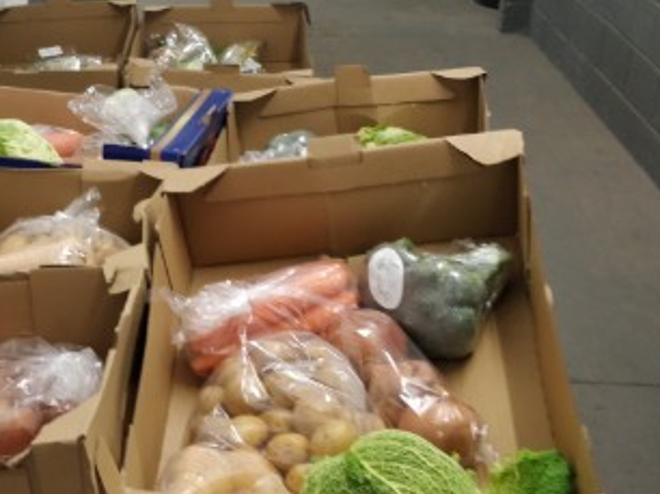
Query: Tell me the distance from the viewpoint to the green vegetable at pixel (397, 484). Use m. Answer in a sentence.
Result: The depth of the green vegetable at pixel (397, 484) is 1.52 m.
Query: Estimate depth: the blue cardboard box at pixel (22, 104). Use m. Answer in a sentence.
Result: The camera's distance to the blue cardboard box at pixel (22, 104) comes out to 2.41 m.
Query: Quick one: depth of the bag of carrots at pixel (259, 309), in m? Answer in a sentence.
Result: The bag of carrots at pixel (259, 309) appears at a camera distance of 1.89 m.
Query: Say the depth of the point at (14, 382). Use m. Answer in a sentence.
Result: The distance between the lens and the point at (14, 382) is 1.70 m.
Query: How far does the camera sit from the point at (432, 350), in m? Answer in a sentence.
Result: From the viewpoint of this photo, the point at (432, 350) is 1.89 m away.
